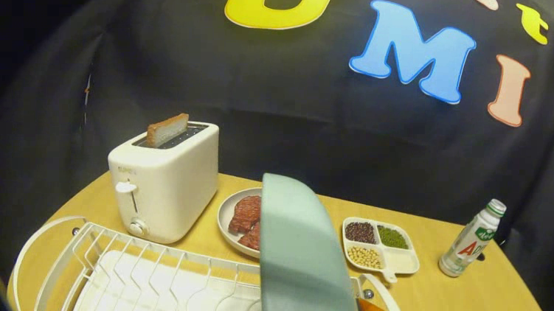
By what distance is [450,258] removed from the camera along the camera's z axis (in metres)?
0.348

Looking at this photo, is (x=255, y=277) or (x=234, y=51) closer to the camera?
(x=255, y=277)

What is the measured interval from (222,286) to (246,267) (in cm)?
6.7

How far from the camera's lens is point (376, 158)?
686mm

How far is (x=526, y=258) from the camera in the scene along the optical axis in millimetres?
459

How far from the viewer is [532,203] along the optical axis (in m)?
0.527

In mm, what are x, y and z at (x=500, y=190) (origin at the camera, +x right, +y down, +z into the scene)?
(826, 98, 614)

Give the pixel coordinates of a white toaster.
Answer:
[164, 180]

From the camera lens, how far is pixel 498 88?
0.536 meters

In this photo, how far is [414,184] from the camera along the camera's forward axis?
2.259ft

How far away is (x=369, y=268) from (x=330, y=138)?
1.438ft

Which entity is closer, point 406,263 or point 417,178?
point 406,263

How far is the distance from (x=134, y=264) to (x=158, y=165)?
183 millimetres

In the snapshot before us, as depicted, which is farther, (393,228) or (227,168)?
(227,168)

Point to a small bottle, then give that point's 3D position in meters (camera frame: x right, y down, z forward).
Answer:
(472, 239), at (0.360, 0.163, 0.314)

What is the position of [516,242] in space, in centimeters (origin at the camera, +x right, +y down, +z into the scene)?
(93.7, 34.1, 53.7)

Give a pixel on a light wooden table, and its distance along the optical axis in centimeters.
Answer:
(448, 298), 28.3 centimeters

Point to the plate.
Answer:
(308, 302)

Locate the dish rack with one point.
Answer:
(131,302)

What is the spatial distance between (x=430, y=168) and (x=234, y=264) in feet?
2.243

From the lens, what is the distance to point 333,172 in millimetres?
717

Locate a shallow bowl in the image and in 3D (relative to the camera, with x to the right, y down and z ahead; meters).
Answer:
(227,217), at (-0.100, 0.133, 0.453)

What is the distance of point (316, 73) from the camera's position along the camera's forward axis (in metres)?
0.636
